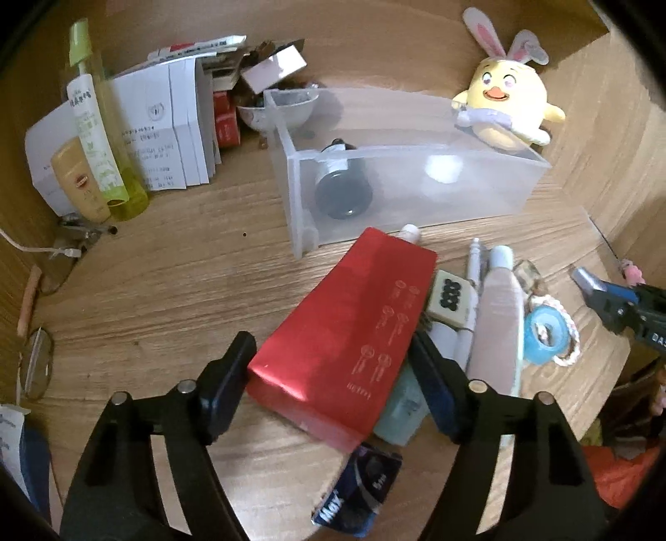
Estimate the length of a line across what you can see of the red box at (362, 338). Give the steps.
Real span ≈ 5.3 cm
Endpoints: (298, 304), (403, 360)
Span in the image = √((403 − 298)² + (360 − 304)²) = 119 px
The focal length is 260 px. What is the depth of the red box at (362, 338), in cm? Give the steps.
Distance from the camera = focal length × real span ÷ span in the image = 260 × 5.3 ÷ 119 = 11.6 cm
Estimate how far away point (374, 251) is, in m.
0.15
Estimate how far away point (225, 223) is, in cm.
19.5
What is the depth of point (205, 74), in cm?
16.5
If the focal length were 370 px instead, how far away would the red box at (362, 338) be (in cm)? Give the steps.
Distance from the camera = focal length × real span ÷ span in the image = 370 × 5.3 ÷ 119 = 16.5 cm
